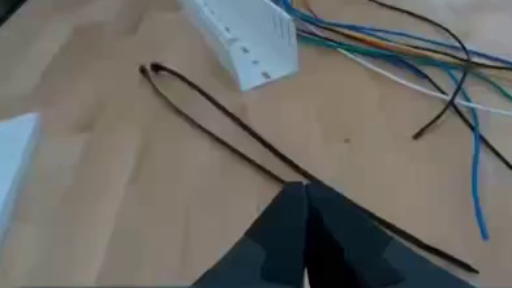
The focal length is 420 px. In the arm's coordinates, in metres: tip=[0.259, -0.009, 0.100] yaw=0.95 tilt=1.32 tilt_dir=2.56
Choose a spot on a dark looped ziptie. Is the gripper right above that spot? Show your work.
Dark looped ziptie: pixel (236, 128)
Going straight down, the gripper lands: below the picture
Error right in the picture ~ -0.045 m
Error up in the picture ~ 0.167 m
Picture right, in the arm's axes = (cos(yaw), sin(yaw)) = (cos(0.95), sin(0.95)) = (0.582, 0.813)
Picture up, in the arm's axes = (-sin(yaw), cos(yaw)) = (-0.813, 0.582)
Move = error right * picture right + error up * picture up = -0.045 * (0.582, 0.813) + 0.167 * (-0.813, 0.582) = (-0.162, 0.061) m
New position = tip + move = (0.259, -0.009) + (-0.162, 0.061) = (0.097, 0.052) m
Distance to move = sqrt((-0.162)**2 + 0.061**2) = 0.173 m
Lined up (within 0.02 m)? 0.173 >= 0.02, so no
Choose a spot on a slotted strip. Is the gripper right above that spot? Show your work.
Slotted strip: pixel (223, 3)
Going straight down, the gripper lands: below the picture
Error right in the picture ~ -0.066 m
Error up in the picture ~ 0.378 m
Picture right, in the arm's axes = (cos(yaw), sin(yaw)) = (cos(0.95), sin(0.95)) = (0.582, 0.813)
Picture up, in the arm's axes = (-sin(yaw), cos(yaw)) = (-0.813, 0.582)
Move = error right * picture right + error up * picture up = -0.066 * (0.582, 0.813) + 0.378 * (-0.813, 0.582) = (-0.346, 0.166) m
New position = tip + move = (0.259, -0.009) + (-0.346, 0.166) = (-0.087, 0.157) m
Distance to move = sqrt((-0.346)**2 + 0.166**2) = 0.384 m
Lined up (within 0.02 m)? 0.384 >= 0.02, so no
